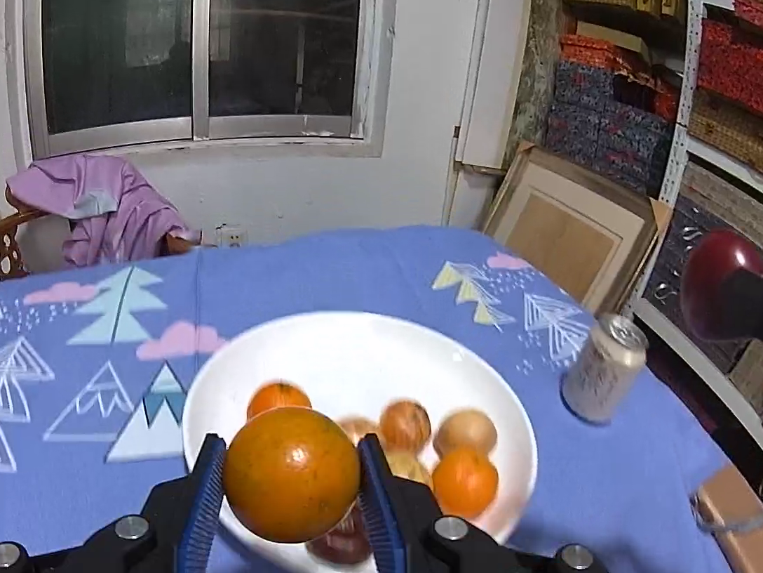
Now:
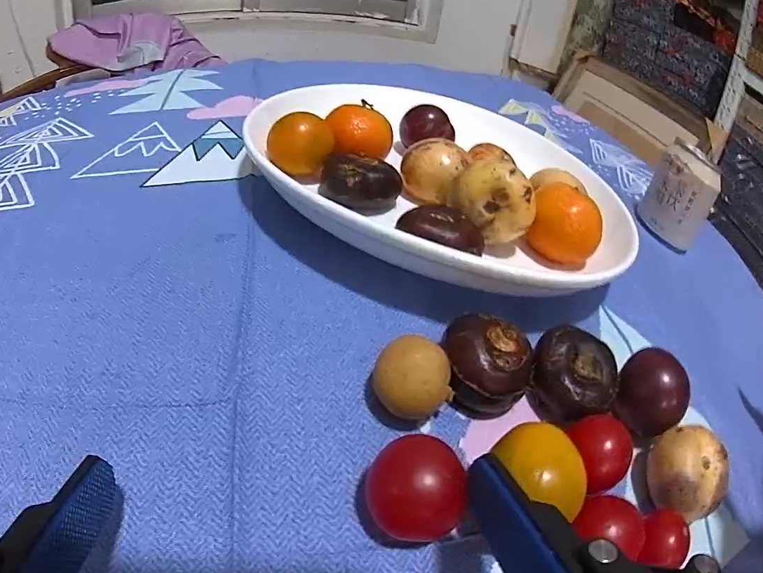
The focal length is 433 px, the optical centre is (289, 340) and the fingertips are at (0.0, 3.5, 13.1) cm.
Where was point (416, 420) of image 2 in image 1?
out of view
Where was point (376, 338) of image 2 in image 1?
out of view
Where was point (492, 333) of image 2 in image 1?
out of view
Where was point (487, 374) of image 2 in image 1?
out of view
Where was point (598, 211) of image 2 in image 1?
[495, 473]
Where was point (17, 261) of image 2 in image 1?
[16, 539]
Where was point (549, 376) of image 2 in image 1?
out of view
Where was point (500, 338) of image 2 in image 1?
out of view
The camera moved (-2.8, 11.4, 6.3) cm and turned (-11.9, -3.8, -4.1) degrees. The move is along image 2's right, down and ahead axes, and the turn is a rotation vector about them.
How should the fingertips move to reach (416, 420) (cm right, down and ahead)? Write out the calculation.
Same point in image 1: out of view, so can't triangulate
Depth by eye ≈ 14.1 cm
Right of the camera ≈ 4.3 cm
Down from the camera ≈ 2.7 cm
From the fingertips = (right, down, depth) - fingertips = (4.3, 2.7, 14.1) - (0.0, 3.5, 13.1) = (4.3, -0.8, 1.0) cm
Between the fingers? maybe
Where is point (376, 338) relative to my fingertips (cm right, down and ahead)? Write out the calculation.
Same point in image 1: out of view, so can't triangulate
Depth by eye ≈ 17.4 cm
Right of the camera = (x - centre x) * depth / focal length = (376 - 289) * 17.4 / 433 = 3.5 cm
Down from the camera = (y - centre y) * depth / focal length = (338 - 340) * 17.4 / 433 = -0.1 cm
From the fingertips = (right, down, depth) - fingertips = (3.5, -0.1, 17.4) - (0.0, 3.5, 13.1) = (3.5, -3.6, 4.3) cm
Between the fingers? no
